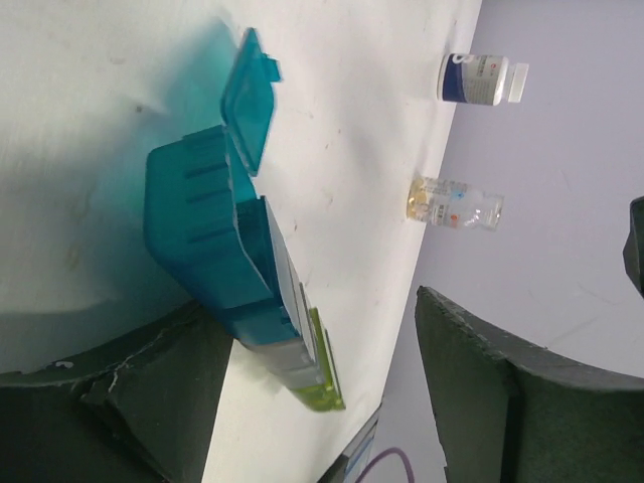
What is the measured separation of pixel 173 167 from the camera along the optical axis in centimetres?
8.9

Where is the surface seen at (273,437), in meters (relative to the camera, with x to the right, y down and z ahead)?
(-0.029, 0.114, 0.234)

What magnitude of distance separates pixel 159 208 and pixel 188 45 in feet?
0.18

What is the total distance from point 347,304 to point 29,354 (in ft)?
0.79

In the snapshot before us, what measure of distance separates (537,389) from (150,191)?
3.29 inches

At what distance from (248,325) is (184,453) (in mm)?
37

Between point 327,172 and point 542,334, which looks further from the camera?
point 542,334

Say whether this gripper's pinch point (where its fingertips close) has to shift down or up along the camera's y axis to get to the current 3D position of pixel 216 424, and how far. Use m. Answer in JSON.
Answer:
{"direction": "down", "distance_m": 0.060}

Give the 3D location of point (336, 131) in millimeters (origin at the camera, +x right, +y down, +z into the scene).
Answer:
(8, -62, 216)

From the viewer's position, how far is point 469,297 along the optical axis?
0.61 meters

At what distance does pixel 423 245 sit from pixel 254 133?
0.56 meters

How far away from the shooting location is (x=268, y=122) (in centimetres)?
12.7

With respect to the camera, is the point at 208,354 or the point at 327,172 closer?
the point at 208,354

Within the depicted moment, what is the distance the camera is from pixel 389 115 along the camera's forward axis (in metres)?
0.30

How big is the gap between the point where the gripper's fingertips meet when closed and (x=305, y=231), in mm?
65

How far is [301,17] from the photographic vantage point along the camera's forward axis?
15.7 centimetres

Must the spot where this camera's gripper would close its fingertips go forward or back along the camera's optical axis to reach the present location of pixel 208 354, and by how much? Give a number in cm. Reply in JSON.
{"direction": "back", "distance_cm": 2.8}

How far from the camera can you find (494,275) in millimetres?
604

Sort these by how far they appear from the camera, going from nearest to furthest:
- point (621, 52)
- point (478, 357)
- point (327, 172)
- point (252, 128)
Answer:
point (478, 357) → point (252, 128) → point (327, 172) → point (621, 52)

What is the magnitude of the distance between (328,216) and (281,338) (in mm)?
124

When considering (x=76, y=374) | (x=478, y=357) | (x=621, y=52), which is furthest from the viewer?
(x=621, y=52)

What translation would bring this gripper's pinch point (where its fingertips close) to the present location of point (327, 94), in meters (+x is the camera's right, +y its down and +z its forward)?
(0.002, -0.093, 0.045)

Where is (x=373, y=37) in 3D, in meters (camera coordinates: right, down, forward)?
(0.031, -0.124, 0.233)

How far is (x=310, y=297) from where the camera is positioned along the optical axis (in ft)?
0.77

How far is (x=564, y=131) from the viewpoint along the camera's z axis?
58.9 centimetres

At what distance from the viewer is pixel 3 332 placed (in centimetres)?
8.2

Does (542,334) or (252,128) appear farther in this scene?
(542,334)
